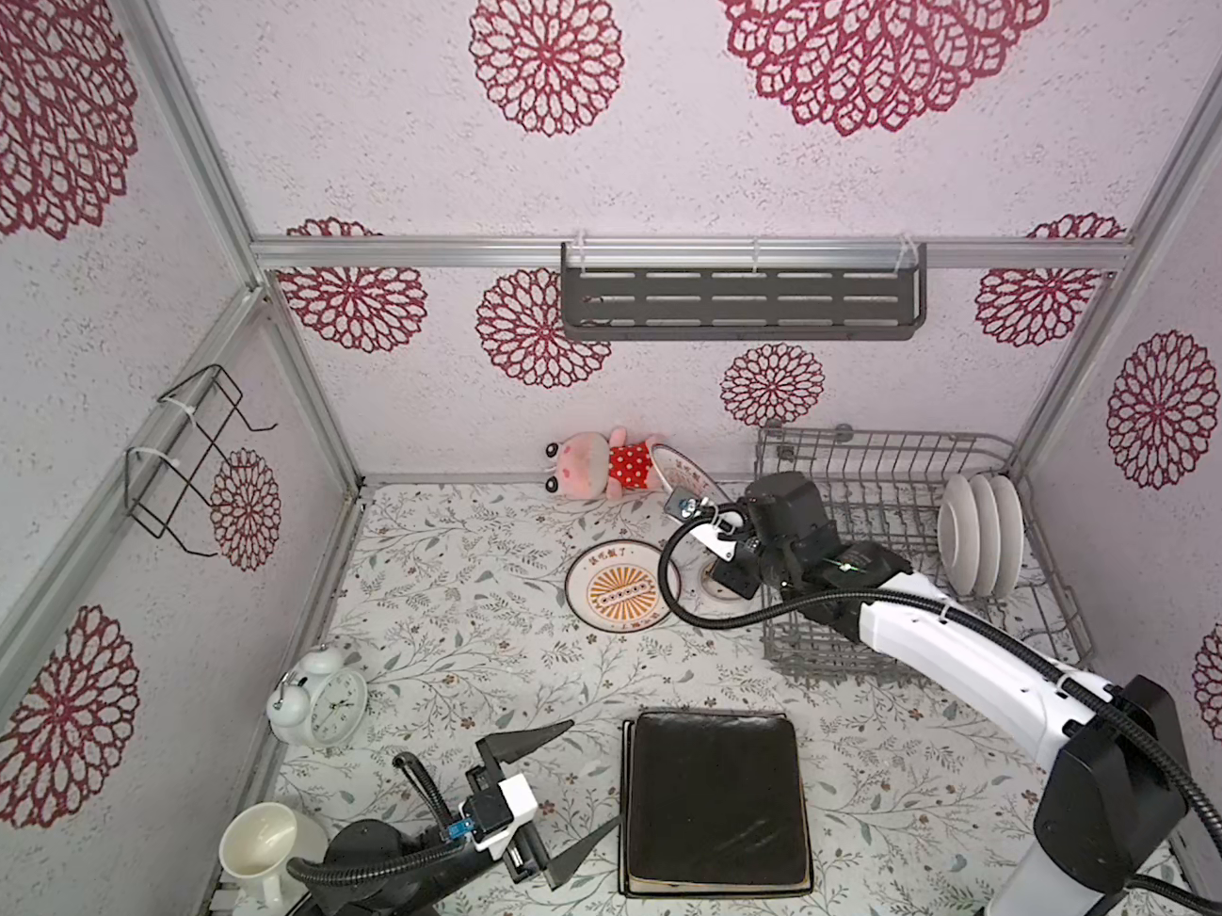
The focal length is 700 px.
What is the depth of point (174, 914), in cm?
82.8
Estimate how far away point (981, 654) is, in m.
0.518
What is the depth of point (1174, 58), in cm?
79.4
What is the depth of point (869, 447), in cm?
120.9
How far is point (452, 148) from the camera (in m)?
0.860
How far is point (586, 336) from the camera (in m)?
1.064
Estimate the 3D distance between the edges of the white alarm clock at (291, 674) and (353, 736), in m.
0.121
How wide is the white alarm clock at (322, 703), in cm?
11.0
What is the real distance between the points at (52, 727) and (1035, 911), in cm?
90.0
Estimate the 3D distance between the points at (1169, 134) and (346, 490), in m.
1.312
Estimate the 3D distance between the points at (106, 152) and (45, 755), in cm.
60.2
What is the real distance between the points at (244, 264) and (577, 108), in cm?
48.7
